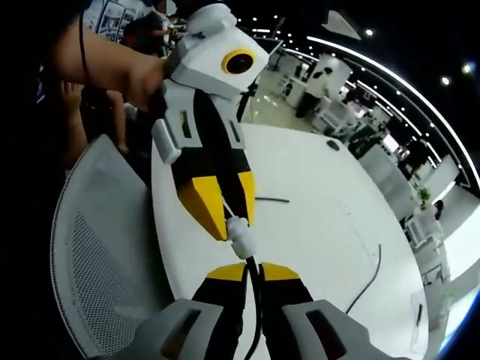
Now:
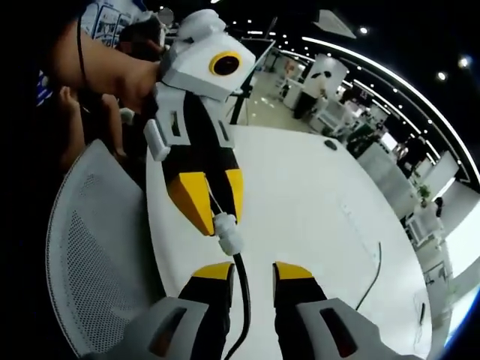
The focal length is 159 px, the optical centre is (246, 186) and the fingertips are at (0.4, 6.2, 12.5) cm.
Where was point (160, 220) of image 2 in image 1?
[165, 218]
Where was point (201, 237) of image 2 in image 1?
[211, 240]
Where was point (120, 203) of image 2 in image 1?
[125, 200]
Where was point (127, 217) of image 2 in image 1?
[132, 215]
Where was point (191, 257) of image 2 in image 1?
[196, 257]
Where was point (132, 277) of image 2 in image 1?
[137, 276]
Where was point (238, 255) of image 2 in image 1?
[251, 258]
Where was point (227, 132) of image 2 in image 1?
[238, 132]
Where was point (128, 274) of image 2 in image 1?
[133, 273]
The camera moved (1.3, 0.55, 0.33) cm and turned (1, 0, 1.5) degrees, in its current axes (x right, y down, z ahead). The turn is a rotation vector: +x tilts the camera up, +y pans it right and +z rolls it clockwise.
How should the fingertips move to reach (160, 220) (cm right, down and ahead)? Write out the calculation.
In image 1: (165, 218)
Lens distortion: too large to triangulate
Depth ≈ 28.2 cm
Right of the camera ≈ -17.5 cm
Down from the camera ≈ 7.0 cm
From the fingertips = (right, down, depth) - fingertips = (-17.5, 7.0, 28.2) - (0.4, 6.2, 12.5) = (-17.9, 0.8, 15.7) cm
If I closed now, would that point be between the fingertips? no
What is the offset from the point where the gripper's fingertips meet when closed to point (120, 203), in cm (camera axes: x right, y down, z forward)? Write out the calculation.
In image 1: (125, 200)
Lens distortion: too large to triangulate
Depth ≈ 22.8 cm
Right of the camera ≈ -23.8 cm
Down from the camera ≈ 3.2 cm
From the fingertips = (right, down, depth) - fingertips = (-23.8, 3.2, 22.8) - (0.4, 6.2, 12.5) = (-24.2, -3.0, 10.3) cm
If I closed now, would that point be between the fingertips? no
